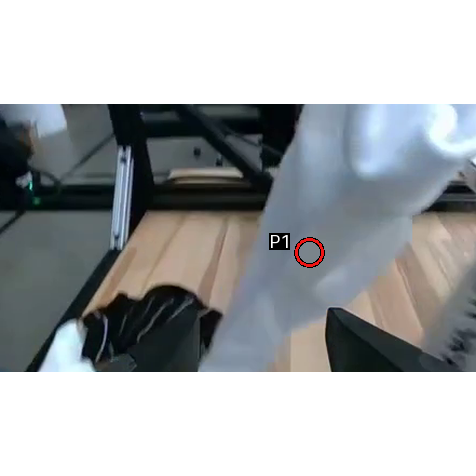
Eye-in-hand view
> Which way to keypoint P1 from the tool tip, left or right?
Right
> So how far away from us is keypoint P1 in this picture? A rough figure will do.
5 inches
